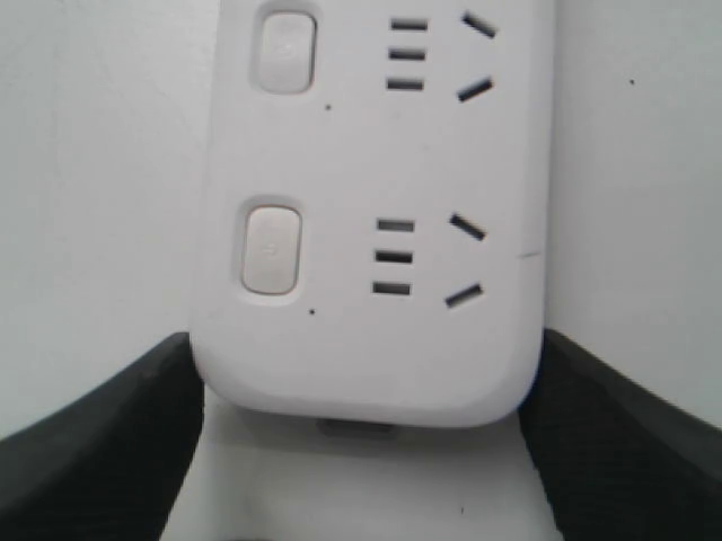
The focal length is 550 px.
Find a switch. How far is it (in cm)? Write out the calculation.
Pixel: (289, 33)
Opposite edges: (259, 51), (312, 55)
Apparent size = sqrt((312 - 259)^2 + (55 - 51)^2) = 53 px
Real size ≈ 1.1 cm
Depth = focal length * real size / apparent size = 550 * 1.1 / 53 = 11.4 cm
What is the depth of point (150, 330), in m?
0.141
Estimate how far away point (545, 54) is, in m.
0.114
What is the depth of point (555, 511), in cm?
10.4
